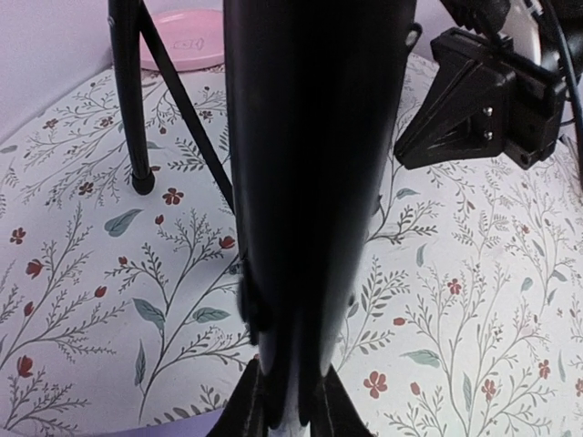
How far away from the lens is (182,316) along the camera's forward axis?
182 millimetres

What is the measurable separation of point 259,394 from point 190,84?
13.47 inches

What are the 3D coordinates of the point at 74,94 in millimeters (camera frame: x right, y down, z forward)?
(-262, -147, 298)

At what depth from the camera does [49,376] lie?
0.456 ft

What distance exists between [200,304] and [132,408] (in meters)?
0.081

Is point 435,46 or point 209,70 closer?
point 435,46

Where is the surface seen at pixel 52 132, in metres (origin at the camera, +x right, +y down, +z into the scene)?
(-0.252, -0.087, 0.257)

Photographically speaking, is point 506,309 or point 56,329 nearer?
point 56,329

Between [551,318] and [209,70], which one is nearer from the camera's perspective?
[551,318]

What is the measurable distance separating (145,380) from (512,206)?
383mm

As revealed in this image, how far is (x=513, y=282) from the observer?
0.231 metres

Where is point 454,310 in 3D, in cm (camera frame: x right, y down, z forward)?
(12.8, 7.5, 21.0)

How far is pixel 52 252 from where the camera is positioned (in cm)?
18.8

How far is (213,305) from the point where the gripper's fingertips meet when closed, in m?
0.108

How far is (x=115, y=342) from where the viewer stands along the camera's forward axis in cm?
16.3

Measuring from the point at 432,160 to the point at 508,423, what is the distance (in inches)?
8.20

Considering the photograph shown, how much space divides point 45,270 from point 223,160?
174mm

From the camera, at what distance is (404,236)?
9.60 inches

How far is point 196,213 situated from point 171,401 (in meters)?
0.135

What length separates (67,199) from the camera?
8.51 inches

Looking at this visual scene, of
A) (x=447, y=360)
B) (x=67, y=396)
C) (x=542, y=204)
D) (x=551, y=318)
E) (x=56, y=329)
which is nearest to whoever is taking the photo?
(x=67, y=396)

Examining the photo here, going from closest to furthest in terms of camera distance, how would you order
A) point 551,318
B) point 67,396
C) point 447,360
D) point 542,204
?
point 67,396 → point 447,360 → point 551,318 → point 542,204

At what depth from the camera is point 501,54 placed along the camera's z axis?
145 millimetres

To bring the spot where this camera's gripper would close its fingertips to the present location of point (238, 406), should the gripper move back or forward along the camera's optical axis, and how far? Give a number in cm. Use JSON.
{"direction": "back", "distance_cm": 3.1}

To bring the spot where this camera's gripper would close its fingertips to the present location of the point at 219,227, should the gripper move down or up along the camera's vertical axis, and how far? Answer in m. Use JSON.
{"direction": "up", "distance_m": 0.043}

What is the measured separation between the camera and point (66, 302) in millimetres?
170

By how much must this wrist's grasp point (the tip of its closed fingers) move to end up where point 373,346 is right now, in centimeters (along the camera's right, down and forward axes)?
(5.6, 3.5, 9.4)
